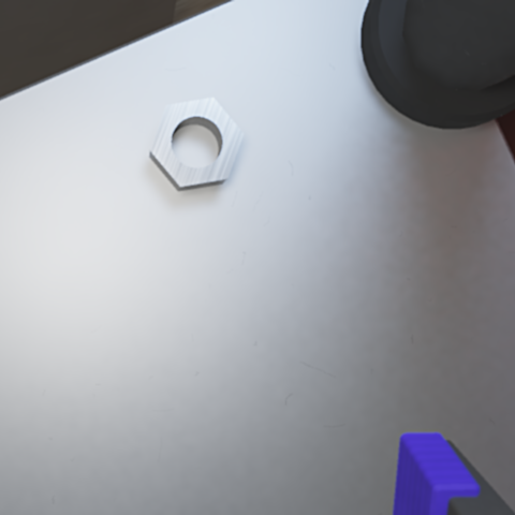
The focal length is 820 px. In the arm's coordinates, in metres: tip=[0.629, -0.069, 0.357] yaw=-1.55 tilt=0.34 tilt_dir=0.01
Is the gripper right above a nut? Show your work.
Nut: pixel (211, 122)
Going straight down, the gripper lands at: (131, 356)
Error right in the image ≈ 0.039 m
Error up in the image ≈ 0.110 m
Image right, in the arm's axes = (cos(yaw), sin(yaw)) = (cos(-1.55), sin(-1.55)) = (0.021, -1.000)
Image up, in the arm's axes = (-sin(yaw), cos(yaw)) = (1.000, 0.021)
Move = error right × image right + error up × image up = 0.039 × (0.021, -1.000) + 0.110 × (1.000, 0.021) = (0.111, -0.037) m
Goal = tip + move = (0.629, -0.069) + (0.111, -0.037) = (0.740, -0.106) m
Distance to move = √(0.111² + (-0.037)²) = 0.117 m
Lined up (within 0.02 m)? 0.117 ≥ 0.02, so no
